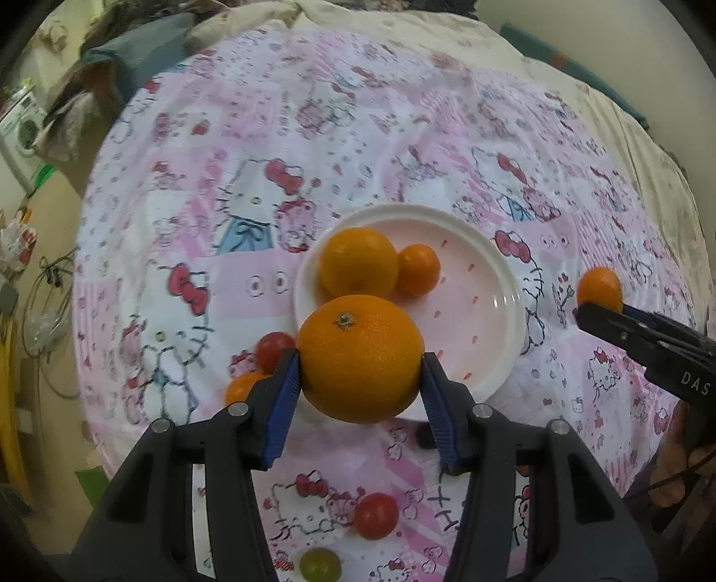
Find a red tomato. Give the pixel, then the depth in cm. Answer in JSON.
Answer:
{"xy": [376, 515], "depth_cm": 13.7}

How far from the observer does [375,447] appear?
0.181 metres

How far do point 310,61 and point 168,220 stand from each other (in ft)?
1.276

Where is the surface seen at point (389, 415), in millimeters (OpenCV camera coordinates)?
(12, 53, 105)

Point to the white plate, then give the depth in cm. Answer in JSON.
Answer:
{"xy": [505, 278], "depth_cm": 23.6}

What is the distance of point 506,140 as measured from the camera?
1.181 ft

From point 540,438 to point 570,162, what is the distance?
1.868 feet

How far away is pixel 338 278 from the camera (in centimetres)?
20.5

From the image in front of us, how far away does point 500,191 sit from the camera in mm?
311

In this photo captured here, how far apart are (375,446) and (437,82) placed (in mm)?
563

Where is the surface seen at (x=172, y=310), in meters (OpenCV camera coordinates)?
(-0.148, 0.019, 0.181)

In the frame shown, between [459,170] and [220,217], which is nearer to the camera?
[220,217]

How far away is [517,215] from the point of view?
0.294 m

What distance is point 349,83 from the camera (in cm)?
39.0

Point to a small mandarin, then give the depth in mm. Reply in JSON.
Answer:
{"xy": [418, 269], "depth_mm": 222}

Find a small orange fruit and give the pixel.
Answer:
[244,387]

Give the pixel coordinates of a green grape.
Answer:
(319, 565)

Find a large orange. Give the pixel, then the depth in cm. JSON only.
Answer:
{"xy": [360, 358], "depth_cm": 10.1}

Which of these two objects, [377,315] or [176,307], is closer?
[377,315]

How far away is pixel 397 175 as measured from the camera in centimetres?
29.9

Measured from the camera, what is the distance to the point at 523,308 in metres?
0.217

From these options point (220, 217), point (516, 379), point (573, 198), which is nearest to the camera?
point (516, 379)

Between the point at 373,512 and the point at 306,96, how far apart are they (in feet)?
1.630
